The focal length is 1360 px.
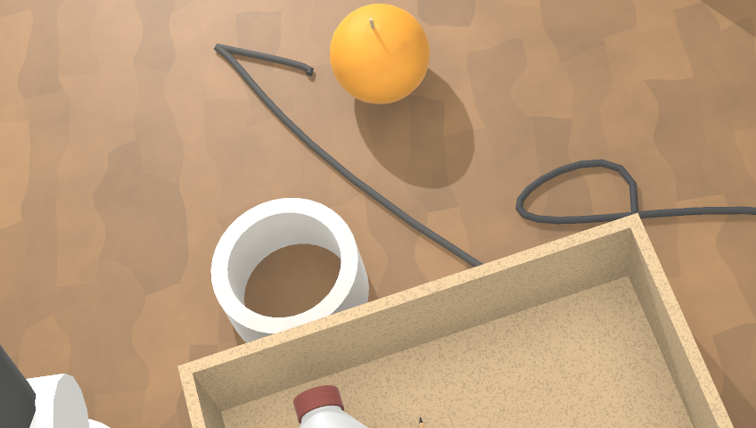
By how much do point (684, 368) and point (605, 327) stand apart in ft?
0.266

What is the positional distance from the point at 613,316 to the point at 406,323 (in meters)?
0.138

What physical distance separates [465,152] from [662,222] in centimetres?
14.7

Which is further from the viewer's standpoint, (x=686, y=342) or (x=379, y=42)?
(x=379, y=42)

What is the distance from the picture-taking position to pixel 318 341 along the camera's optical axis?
0.850 m

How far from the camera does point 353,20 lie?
95.5 centimetres

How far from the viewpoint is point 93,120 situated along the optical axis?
1024mm

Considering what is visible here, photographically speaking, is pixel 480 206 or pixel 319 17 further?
pixel 319 17

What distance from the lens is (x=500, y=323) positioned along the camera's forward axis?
0.900 metres

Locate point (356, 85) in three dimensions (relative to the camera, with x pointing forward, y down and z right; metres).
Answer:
(0.954, -0.090, -0.015)

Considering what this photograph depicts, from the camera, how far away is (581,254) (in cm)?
85.2

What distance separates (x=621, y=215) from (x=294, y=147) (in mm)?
241

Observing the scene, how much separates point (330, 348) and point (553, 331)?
14.8 centimetres

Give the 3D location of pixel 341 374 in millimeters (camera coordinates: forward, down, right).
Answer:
(899, 106, -24)

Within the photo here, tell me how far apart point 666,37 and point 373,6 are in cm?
21.4

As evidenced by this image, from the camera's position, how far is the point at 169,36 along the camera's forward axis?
1050 mm

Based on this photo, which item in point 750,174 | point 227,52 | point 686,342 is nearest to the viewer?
point 686,342

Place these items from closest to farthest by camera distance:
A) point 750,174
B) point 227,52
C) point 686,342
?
point 686,342 → point 750,174 → point 227,52

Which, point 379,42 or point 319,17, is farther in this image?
point 319,17

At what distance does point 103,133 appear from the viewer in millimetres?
1018

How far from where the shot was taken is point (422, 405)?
881 millimetres

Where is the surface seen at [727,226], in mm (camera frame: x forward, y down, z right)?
(911, 8, 234)

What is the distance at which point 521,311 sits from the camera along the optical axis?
90.1 cm
